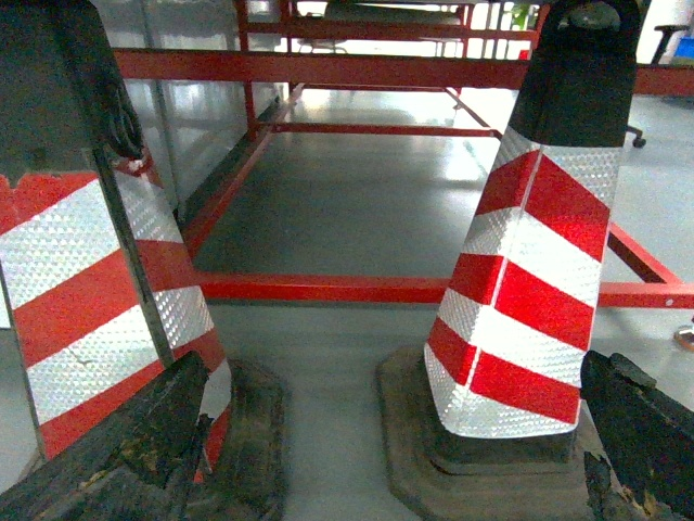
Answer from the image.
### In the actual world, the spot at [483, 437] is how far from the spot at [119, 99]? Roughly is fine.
615 mm.

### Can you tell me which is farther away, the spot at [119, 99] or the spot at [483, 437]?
The spot at [483, 437].

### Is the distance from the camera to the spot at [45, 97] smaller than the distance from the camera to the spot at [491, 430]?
Yep.

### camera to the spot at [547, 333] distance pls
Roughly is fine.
565 mm.

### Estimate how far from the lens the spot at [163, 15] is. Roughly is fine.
1128 mm.

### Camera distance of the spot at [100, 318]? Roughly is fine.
440 mm.

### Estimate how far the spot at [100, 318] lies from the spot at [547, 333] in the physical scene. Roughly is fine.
520 mm.

